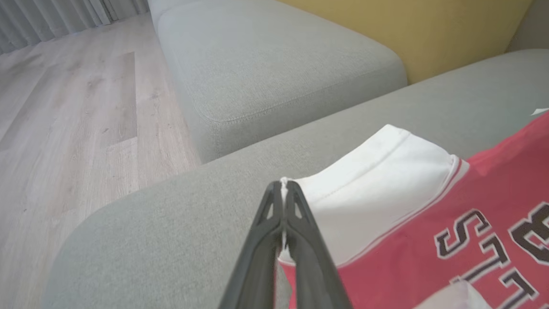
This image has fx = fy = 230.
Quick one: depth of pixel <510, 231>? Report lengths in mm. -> roughly 200 mm
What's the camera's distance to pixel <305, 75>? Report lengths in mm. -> roughly 542 mm
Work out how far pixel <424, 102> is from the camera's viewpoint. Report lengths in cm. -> roughly 38.0 cm
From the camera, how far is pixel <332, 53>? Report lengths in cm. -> roughly 59.1 cm
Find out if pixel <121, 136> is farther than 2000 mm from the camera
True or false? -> false
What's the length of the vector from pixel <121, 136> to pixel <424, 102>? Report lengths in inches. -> roughly 46.5 in
